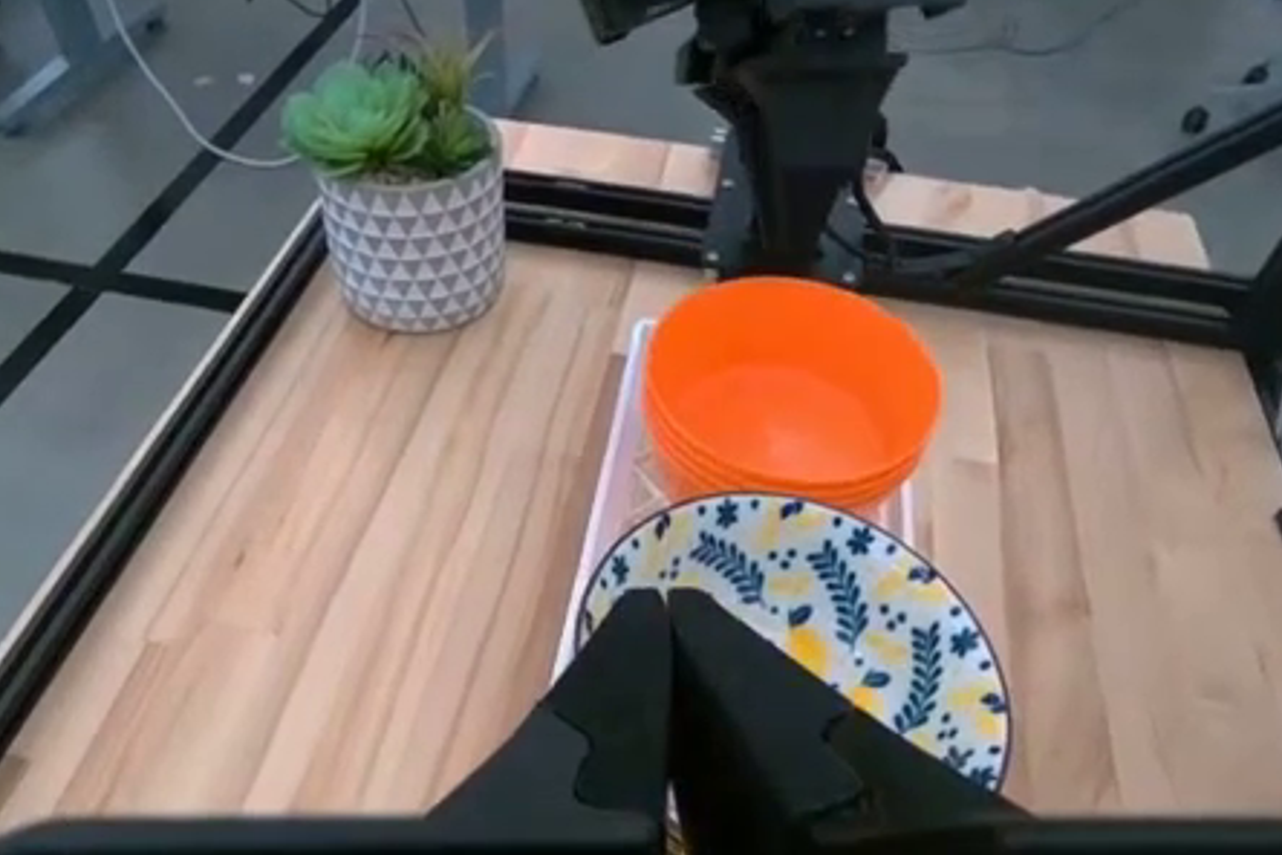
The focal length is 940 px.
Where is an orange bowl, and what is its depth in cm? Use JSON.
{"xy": [792, 385], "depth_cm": 42.5}
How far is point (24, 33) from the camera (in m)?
2.934
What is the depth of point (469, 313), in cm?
70.9
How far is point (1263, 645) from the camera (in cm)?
54.7
